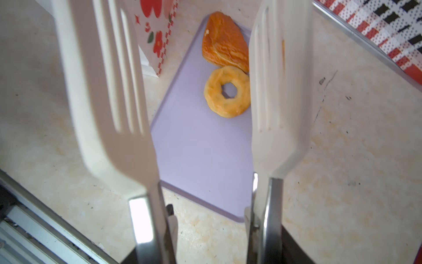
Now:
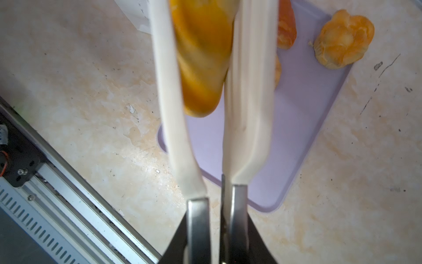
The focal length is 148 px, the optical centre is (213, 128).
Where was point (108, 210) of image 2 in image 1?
[87, 246]
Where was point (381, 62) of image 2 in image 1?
[324, 77]
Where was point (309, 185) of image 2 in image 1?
hidden
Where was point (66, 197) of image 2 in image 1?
[40, 238]
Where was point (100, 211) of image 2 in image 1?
[78, 248]
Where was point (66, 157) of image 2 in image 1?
[39, 196]
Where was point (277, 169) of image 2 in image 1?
[249, 179]
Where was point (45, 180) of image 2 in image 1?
[15, 224]
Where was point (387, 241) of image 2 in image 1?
[353, 231]
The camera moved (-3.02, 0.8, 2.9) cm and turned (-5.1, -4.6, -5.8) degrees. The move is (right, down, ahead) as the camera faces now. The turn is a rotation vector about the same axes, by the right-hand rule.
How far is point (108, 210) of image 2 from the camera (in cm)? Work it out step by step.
Match in image 1: (87, 246)
Lens distortion: small, but non-square pixels can throw off triangulation
Depth ≈ 28.6 cm
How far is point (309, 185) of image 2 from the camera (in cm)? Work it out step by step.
Match in image 1: hidden, so can't triangulate
Depth ≈ 29.0 cm
